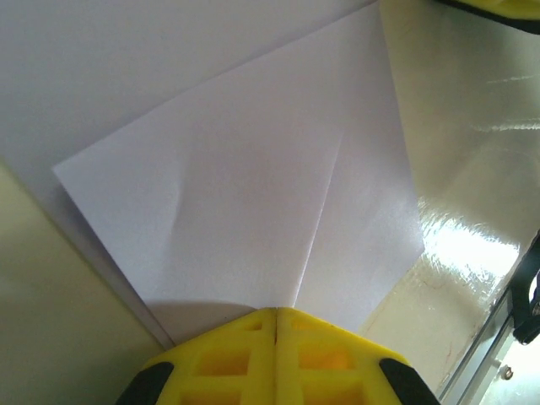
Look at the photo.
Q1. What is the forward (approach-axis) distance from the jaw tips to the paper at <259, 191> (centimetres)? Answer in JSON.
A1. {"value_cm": 0.7}

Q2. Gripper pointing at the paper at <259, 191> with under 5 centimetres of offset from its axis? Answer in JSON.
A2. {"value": true}

